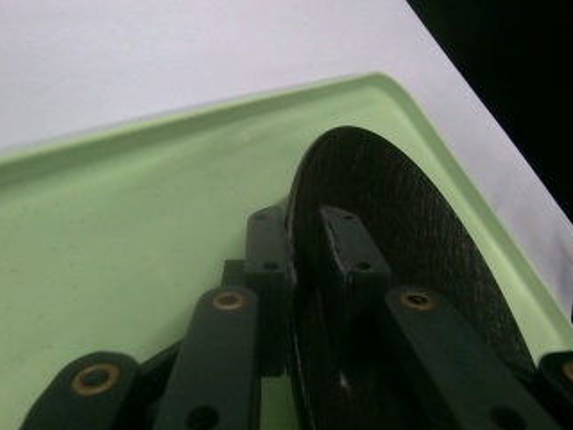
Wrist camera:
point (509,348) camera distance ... 0.178 meters
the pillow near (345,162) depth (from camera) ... Not in view
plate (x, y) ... (421,233)
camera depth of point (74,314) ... 0.106 meters
